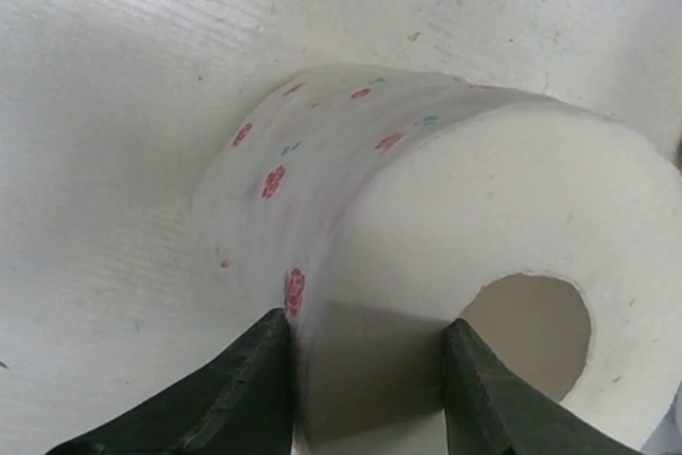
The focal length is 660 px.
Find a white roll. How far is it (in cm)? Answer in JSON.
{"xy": [421, 198], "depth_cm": 12.5}
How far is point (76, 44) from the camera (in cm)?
21.2
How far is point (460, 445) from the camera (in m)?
0.103
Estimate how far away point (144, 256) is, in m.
0.241
